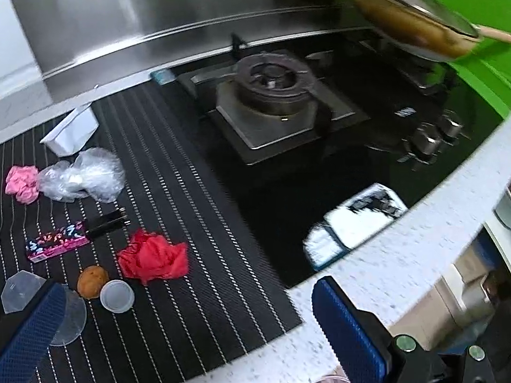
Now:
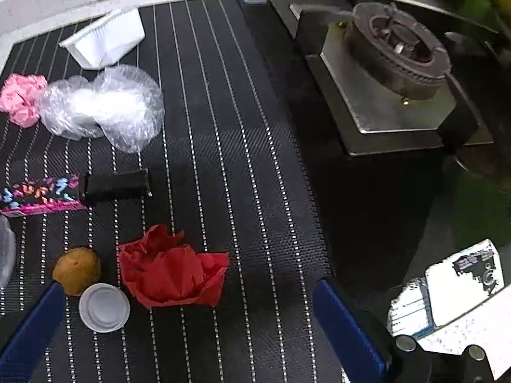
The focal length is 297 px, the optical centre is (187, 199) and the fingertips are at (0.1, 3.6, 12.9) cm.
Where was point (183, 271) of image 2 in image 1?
[160, 249]
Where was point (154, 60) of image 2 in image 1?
[109, 140]
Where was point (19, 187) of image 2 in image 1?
[40, 238]
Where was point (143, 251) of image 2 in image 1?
[133, 250]
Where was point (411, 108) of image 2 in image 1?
[291, 120]
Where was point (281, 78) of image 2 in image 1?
[194, 132]
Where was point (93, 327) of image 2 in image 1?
[114, 310]
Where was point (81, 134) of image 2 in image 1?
[74, 196]
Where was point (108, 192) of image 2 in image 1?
[101, 227]
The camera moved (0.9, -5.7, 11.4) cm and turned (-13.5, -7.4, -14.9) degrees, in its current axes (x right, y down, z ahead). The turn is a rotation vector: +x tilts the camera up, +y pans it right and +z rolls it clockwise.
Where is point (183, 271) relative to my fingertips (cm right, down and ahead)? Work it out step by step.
Same point in image 1: (160, 249)
Lens distortion: small
Corrected for the turn = (160, 249) rotated by (13.5, 7.4, 14.9) degrees = (196, 176)
Parallax in y = 176 - 271 = -95 px
Pixels from centre = 176 - 199 = -23 px
Depth = (focal length · move down - pixels from centre · move ahead) / parallax = (297 · (-5.7) - (-23) · 11.4) / (-95) = (-1692.9 - (-262.2)) / (-95) = -1430.7 / (-95) = 15.1 cm
Right of the camera = (x - centre x) · depth / focal length = (183 - 187) · 15.1 / 297 = -0.2 cm
Down from the camera = (y - centre y) · depth / focal length = (271 - 199) · 15.1 / 297 = 3.7 cm
Offset = (right, down, depth) - fingertips = (-0.2, 3.7, 15.1) - (0.1, 3.6, 12.9) = (-0.3, 0.1, 2.2) cm
Between the fingers? no
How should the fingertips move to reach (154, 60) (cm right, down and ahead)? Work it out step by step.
Same point in image 1: (109, 140)
Lens distortion: too large to triangulate
Estimated depth ≈ 26.5 cm
Right of the camera ≈ -3.2 cm
Down from the camera ≈ -13.5 cm
Offset = (right, down, depth) - fingertips = (-3.2, -13.5, 26.5) - (0.1, 3.6, 12.9) = (-3.3, -17.1, 13.6) cm
Between the fingers? no
